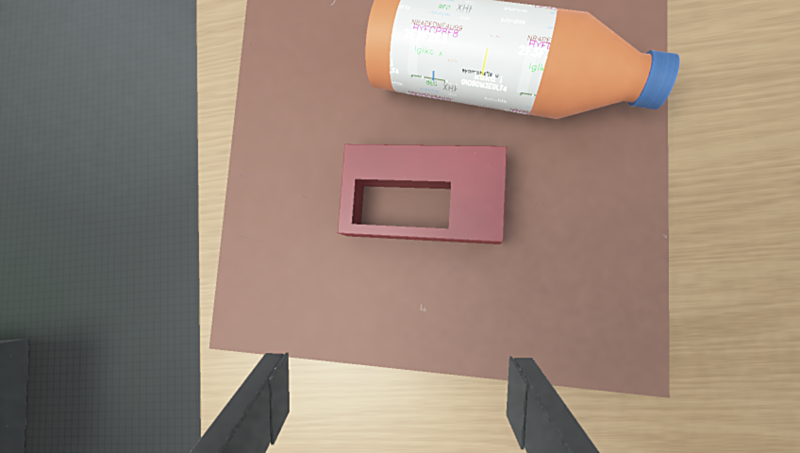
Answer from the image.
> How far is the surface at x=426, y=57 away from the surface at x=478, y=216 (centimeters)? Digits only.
9.6
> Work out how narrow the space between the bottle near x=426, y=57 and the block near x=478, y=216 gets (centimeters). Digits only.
2.2
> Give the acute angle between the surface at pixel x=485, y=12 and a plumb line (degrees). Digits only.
73
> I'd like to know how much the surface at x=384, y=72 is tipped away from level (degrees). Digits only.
65
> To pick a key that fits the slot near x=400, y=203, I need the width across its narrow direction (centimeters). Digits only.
2.9
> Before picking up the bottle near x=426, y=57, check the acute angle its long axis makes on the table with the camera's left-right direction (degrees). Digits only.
14
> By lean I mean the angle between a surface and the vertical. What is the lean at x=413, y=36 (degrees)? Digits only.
70
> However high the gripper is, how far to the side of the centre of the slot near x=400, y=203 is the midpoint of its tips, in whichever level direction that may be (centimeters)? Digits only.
8.0
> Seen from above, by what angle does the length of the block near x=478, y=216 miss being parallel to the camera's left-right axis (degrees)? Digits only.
4
